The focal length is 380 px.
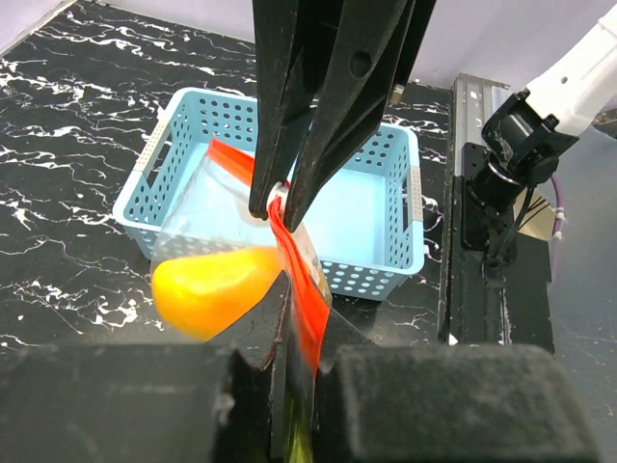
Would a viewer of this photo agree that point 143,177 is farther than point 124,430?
Yes

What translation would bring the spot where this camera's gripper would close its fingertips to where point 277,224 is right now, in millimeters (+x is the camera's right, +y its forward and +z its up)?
(-9, 19, 23)

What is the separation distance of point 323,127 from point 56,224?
39.8cm

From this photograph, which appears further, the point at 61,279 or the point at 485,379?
the point at 61,279

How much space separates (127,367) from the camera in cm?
3.2

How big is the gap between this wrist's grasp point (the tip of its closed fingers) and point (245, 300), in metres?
0.055

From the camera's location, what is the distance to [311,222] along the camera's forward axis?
1.524ft

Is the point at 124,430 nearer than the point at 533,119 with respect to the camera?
Yes

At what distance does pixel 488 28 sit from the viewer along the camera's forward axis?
0.622 m

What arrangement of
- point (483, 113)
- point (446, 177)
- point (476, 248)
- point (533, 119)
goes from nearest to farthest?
point (533, 119)
point (476, 248)
point (446, 177)
point (483, 113)

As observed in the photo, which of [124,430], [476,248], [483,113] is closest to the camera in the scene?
[124,430]

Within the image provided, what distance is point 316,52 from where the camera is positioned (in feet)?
0.551

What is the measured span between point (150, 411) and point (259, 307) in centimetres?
7.7

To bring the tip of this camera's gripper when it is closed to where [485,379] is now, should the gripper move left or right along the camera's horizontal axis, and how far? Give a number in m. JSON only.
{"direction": "right", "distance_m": 0.017}

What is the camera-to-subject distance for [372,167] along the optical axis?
0.510m

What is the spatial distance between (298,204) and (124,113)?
47.6 centimetres

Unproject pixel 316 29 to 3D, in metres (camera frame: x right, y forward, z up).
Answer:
(0.006, 0.159, 0.086)

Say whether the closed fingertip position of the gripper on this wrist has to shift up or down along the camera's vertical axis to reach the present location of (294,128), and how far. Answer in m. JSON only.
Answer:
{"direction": "up", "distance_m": 0.067}

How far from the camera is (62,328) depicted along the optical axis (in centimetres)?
36.4

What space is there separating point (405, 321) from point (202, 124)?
350 mm

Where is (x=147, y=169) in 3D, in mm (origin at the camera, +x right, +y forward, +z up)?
(-157, 384, 66)

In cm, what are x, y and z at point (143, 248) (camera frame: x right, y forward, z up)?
(-16.4, 38.9, -1.5)

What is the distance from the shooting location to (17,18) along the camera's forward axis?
0.618 m

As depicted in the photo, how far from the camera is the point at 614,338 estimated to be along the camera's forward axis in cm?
42.8

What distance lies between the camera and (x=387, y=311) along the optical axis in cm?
41.5

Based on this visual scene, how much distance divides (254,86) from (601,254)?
554mm

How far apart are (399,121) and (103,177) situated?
1.442 feet
